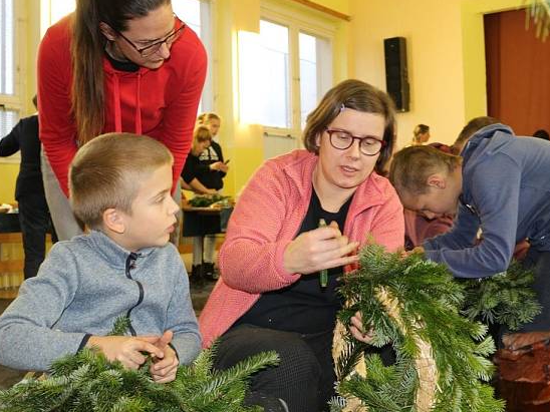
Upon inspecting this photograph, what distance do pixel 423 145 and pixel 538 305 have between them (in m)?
0.81

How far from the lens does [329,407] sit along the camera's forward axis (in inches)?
70.2

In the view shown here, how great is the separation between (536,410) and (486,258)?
52cm

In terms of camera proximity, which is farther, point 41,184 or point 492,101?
point 492,101

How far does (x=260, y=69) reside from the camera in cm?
973

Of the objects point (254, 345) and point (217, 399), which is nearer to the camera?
point (217, 399)

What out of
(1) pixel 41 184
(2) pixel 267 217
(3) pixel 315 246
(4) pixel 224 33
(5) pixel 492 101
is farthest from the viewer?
(5) pixel 492 101

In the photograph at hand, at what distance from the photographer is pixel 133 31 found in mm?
1888

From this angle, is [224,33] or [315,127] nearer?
[315,127]

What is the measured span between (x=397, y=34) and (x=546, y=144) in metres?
8.85

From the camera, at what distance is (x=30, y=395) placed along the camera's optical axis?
46.8 inches

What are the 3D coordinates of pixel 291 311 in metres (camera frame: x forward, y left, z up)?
(1.92, -0.05, -0.30)

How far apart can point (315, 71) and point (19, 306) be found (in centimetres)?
1020

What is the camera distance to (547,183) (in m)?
2.34

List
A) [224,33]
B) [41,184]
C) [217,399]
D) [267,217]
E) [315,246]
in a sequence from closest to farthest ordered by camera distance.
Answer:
1. [217,399]
2. [315,246]
3. [267,217]
4. [41,184]
5. [224,33]

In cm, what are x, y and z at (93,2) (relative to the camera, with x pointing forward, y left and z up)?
(191, 53, 59)

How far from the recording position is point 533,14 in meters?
0.61

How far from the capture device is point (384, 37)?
431 inches

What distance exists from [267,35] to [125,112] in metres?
8.18

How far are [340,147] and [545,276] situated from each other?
0.97 m

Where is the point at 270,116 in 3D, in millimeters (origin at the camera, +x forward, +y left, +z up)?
(9956, 69, 1346)

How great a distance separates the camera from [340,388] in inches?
64.1

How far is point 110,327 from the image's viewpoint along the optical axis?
154 cm
